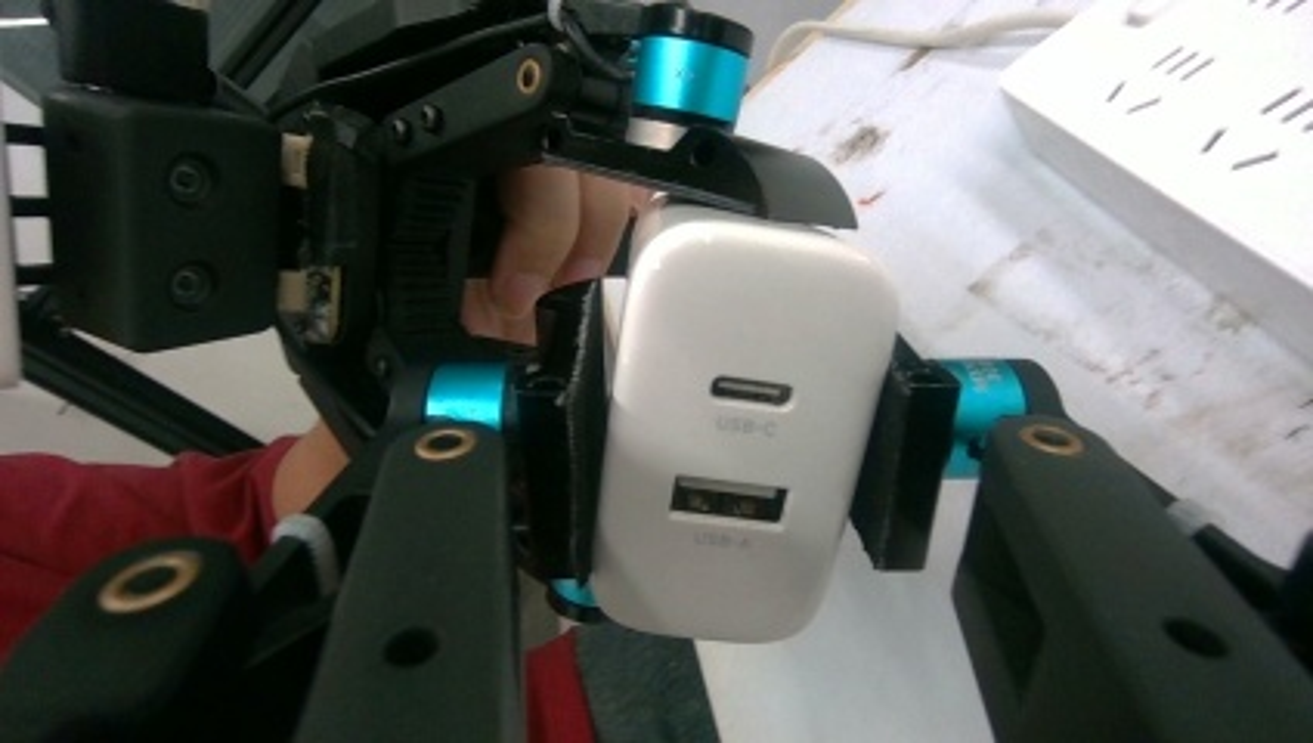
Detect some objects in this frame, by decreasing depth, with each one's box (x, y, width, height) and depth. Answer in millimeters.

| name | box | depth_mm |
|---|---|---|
| white power strip | [1003, 0, 310, 359] | 171 |
| white cable | [273, 514, 68, 80] | 80 |

